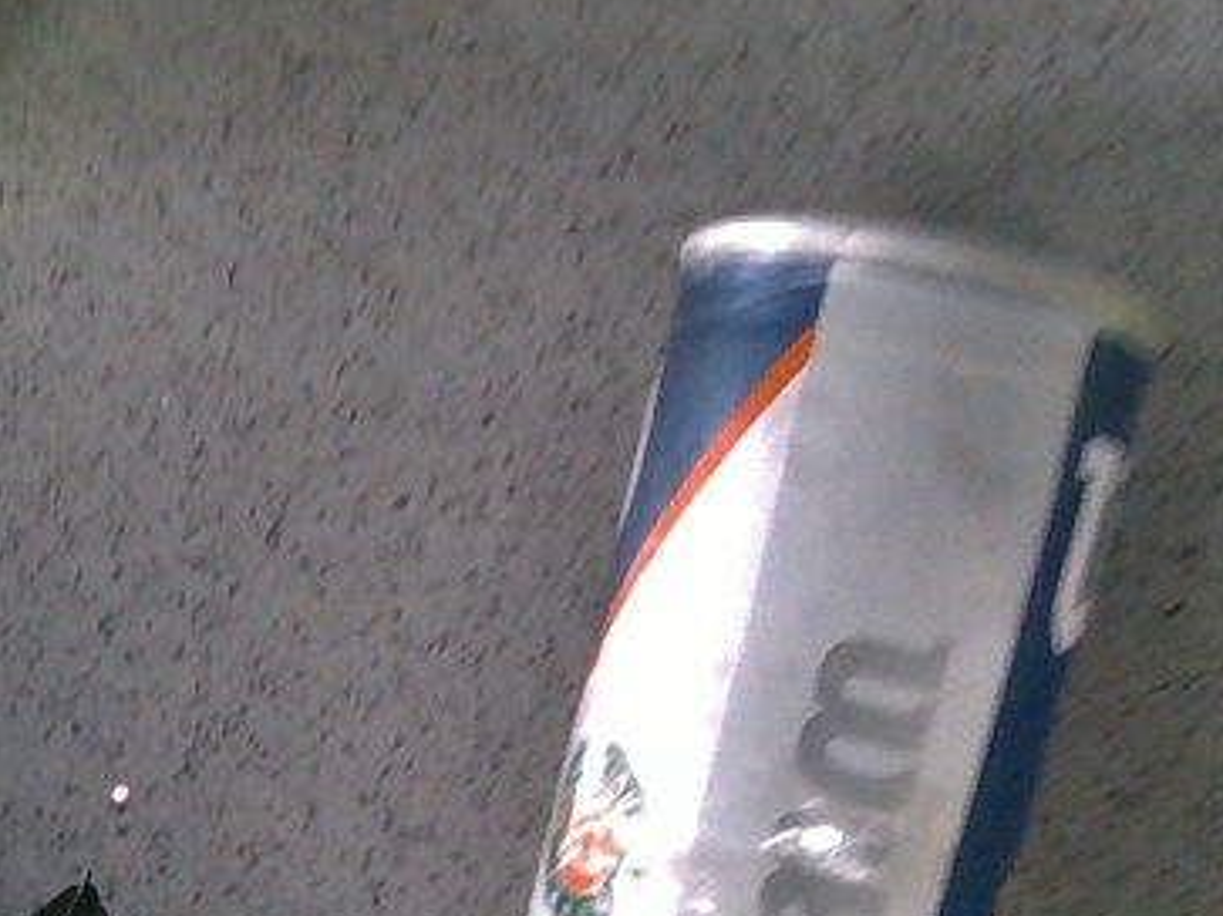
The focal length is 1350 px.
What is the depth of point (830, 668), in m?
0.18
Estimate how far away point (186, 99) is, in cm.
30.4
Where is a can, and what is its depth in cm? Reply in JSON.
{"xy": [887, 429], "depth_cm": 17.9}
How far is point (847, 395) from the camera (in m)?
0.18
